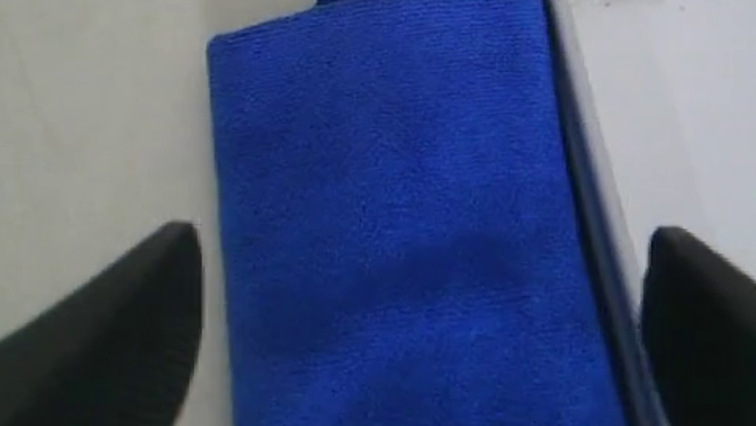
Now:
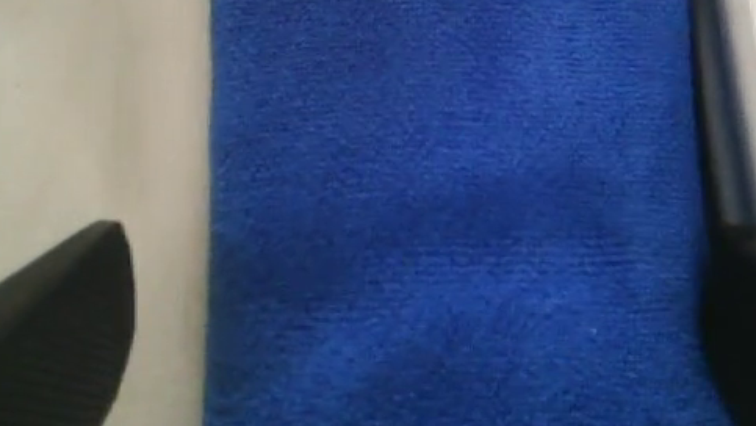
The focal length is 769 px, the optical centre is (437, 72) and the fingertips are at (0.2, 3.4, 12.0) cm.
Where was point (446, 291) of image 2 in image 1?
[398, 334]
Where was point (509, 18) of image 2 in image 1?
[428, 128]
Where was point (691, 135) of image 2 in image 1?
[564, 196]
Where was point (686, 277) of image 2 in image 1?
[572, 305]
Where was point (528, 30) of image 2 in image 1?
[442, 136]
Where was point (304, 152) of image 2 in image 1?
[290, 244]
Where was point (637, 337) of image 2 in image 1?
[538, 352]
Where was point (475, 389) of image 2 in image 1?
[424, 402]
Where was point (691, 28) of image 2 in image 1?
[560, 121]
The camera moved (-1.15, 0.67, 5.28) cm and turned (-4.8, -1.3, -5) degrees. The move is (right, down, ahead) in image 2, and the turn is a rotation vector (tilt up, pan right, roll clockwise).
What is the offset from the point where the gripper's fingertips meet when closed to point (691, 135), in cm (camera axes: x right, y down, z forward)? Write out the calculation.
Match in image 1: (564, 196)
Lens distortion: small
Without the rotation = (564, 196) rotated by (4.8, 1.3, 5) degrees = (572, 142)
Shift in x = 572 − 691 = -119 px
Pixels from centre = 572 − 437 = 135 px
Depth = (focal length × move right − pixels from centre × move ahead) ÷ shift = (769 × (-1.15) − 135 × 5.28) ÷ (-119) = (-884.35 − 712.8) ÷ (-119) = -1597.15 ÷ (-119) = 13.4 cm
Right of the camera = (x − centre x) × depth ÷ focal length = (691 − 437) × 13.4 ÷ 769 = 4.4 cm
Down from the camera = (y − centre y) × depth ÷ focal length = (135 − 72) × 13.4 ÷ 769 = 1.1 cm
From the fingertips = (right, down, depth) − fingertips = (4.4, 1.1, 13.4) − (0.2, 3.4, 12.0) = (4.2, -2.3, 1.4) cm
Is that point where the fingertips would close? no
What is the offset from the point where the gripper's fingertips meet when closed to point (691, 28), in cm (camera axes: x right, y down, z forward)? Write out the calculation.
Match in image 1: (560, 121)
Lens distortion: small
Without the rotation = (560, 121) rotated by (4.8, 1.3, 5) degrees = (576, 68)
Shift in x = 576 − 691 = -115 px
Pixels from centre = 576 − 437 = 139 px
Depth = (focal length × move right − pixels from centre × move ahead) ÷ shift = (769 × (-1.15) − 139 × 5.28) ÷ (-115) = (-884.35 − 733.92) ÷ (-115) = -1618.27 ÷ (-115) = 14.1 cm
Right of the camera = (x − centre x) × depth ÷ focal length = (691 − 437) × 14.1 ÷ 769 = 4.7 cm
Down from the camera = (y − centre y) × depth ÷ focal length = (28 − 72) × 14.1 ÷ 769 = -0.8 cm
From the fingertips = (right, down, depth) − fingertips = (4.7, -0.8, 14.1) − (0.2, 3.4, 12.0) = (4.5, -4.2, 2.1) cm
Is that point where the fingertips would close? no
